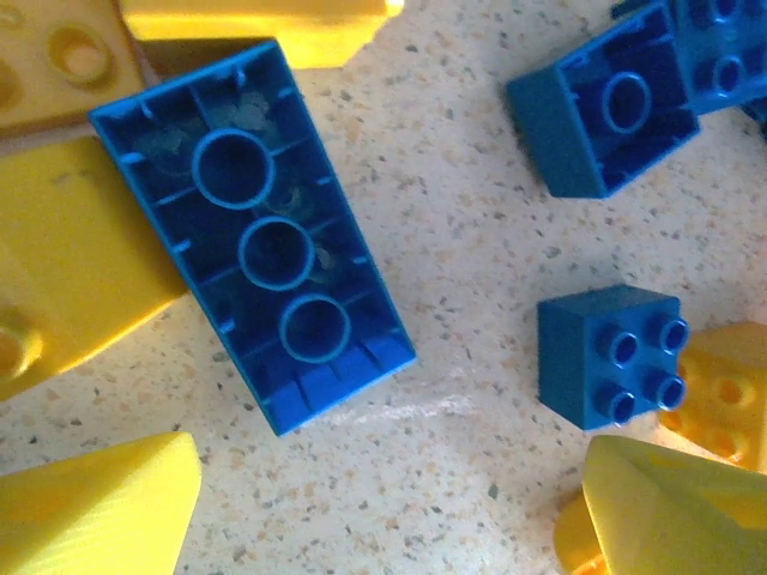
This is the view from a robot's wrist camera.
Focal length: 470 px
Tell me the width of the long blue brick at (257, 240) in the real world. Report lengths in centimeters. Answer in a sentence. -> Measured across, the long blue brick at (257, 240) comes to 3.1 centimeters.
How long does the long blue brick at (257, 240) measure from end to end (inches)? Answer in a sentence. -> At its longest, the long blue brick at (257, 240) measures roughly 2.5 inches.
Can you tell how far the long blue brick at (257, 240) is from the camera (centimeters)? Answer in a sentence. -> Measured from the camera, the long blue brick at (257, 240) is 8.8 centimeters away.
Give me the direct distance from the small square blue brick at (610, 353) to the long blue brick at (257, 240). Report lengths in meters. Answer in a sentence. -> In the real scene, the small square blue brick at (610, 353) and the long blue brick at (257, 240) are separated by 0.087 meters, point to point.
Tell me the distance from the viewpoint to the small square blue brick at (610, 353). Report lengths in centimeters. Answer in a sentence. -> The estimated depth of the small square blue brick at (610, 353) from the camera is 11.4 centimeters.
